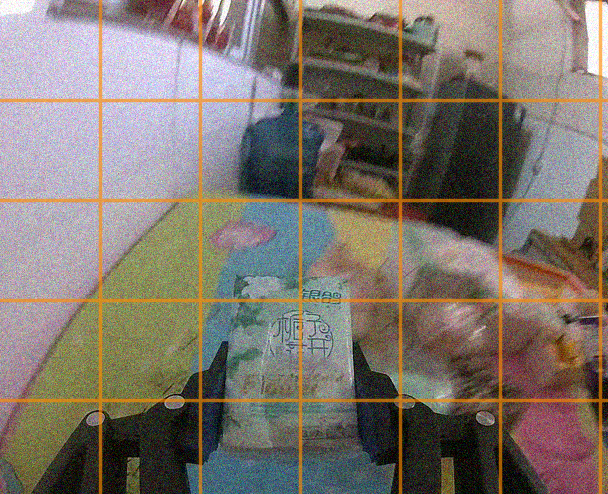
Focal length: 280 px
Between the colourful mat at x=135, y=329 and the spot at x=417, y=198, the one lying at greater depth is the spot at x=417, y=198.
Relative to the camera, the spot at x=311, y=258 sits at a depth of 31 centimetres.
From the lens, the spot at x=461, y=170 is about 171 centimetres away.
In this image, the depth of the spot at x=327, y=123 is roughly 125 centimetres.
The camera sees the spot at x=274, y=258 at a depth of 30 centimetres.
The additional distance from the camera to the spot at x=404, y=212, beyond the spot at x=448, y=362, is 110 centimetres.
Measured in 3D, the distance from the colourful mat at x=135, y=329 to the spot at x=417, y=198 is 229 centimetres.
